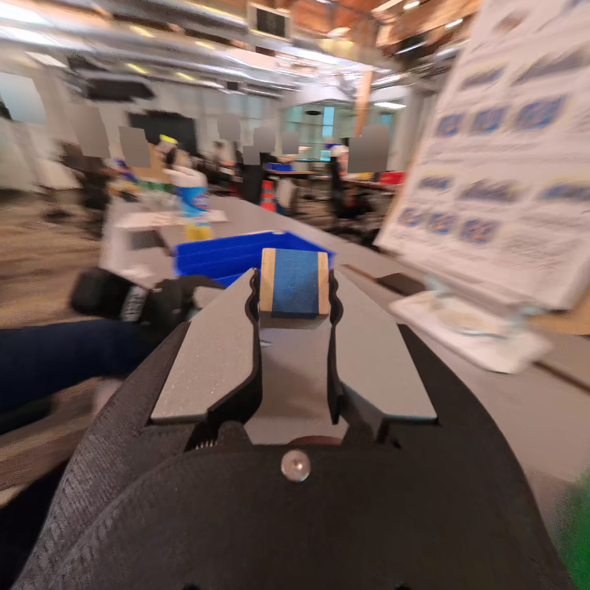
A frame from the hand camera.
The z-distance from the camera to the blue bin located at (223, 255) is 23.7 in.
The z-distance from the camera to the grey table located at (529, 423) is 12.1 in.
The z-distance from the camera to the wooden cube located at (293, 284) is 5.4 in.
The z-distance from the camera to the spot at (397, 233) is 18.3 in.
